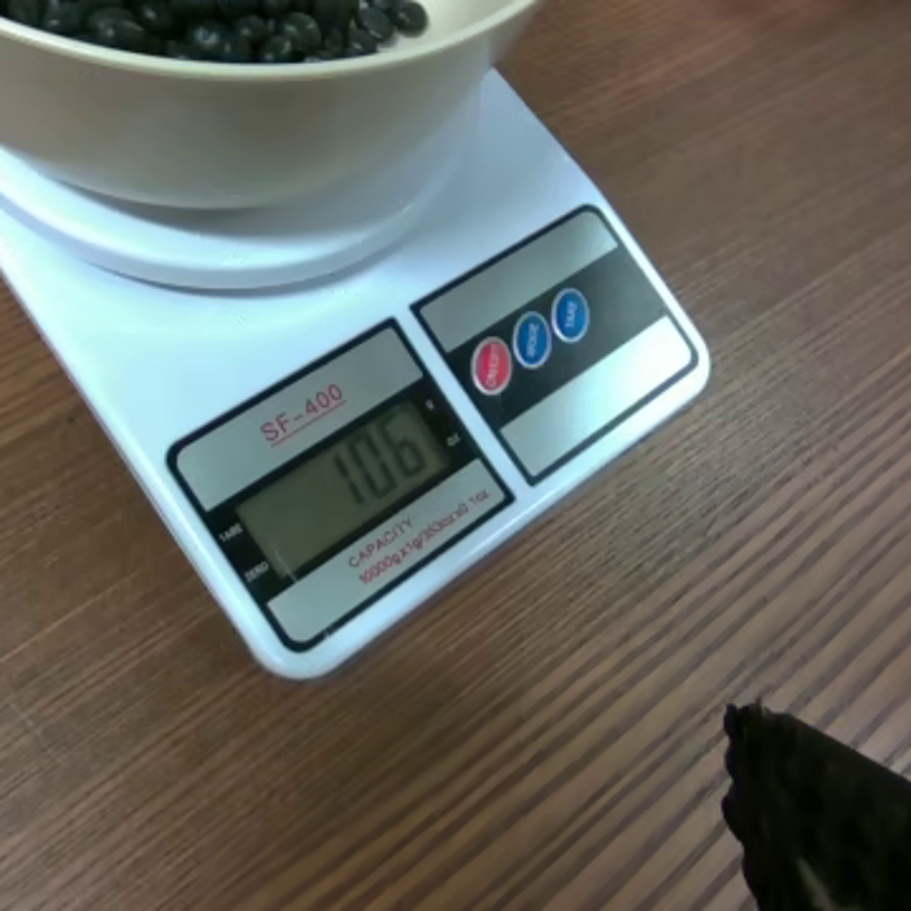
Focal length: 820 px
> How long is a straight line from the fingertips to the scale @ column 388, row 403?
Something like 0.118 m.
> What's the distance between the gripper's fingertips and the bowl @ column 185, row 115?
Around 0.100 m, I'd say.
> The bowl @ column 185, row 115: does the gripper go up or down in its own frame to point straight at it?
Move up.
